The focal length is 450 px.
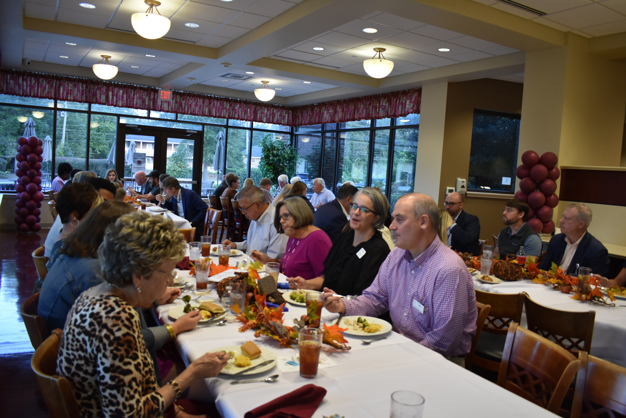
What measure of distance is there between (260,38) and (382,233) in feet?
13.4

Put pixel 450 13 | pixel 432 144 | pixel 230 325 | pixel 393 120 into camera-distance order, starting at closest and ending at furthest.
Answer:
1. pixel 230 325
2. pixel 450 13
3. pixel 432 144
4. pixel 393 120

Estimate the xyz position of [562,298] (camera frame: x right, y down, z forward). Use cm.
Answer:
(174, 62, 310)

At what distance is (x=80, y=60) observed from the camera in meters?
8.83

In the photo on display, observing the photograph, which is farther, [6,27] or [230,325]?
[6,27]

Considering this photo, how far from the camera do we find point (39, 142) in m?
9.11

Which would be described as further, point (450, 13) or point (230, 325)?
point (450, 13)

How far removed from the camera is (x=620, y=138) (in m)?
6.40

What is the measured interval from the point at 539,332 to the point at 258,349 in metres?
1.85

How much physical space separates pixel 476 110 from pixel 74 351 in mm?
8169

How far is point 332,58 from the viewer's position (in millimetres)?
7417

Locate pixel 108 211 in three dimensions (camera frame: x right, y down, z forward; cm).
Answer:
(-90, 1, 197)

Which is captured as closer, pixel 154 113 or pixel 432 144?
pixel 432 144

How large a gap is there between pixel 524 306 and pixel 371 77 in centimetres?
668

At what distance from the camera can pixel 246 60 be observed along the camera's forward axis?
7.35 m

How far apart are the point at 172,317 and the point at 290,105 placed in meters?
10.6

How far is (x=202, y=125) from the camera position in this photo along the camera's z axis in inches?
452

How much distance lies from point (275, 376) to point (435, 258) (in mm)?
1039

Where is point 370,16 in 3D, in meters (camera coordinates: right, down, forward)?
(0.68, -2.28, 5.30)

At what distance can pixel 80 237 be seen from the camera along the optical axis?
195 cm

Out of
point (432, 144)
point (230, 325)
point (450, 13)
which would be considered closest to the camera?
point (230, 325)

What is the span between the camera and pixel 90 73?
31.6 ft

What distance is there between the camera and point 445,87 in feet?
25.8
